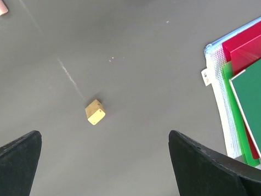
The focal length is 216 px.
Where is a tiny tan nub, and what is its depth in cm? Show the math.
Position in the image: (94, 112)
Edge pixels: (87, 119), (102, 105)
Size in the image = sqrt((102 - 87)^2 + (119 - 105)^2) = 21 px
Real size ≈ 2.6 cm
Depth = focal length * real size / size in the image = 216 * 2.6 / 21 = 26.7 cm
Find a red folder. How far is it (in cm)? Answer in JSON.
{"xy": [257, 39], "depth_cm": 29.4}
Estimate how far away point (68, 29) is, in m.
0.254
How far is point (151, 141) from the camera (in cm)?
35.5
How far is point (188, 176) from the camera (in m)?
0.114
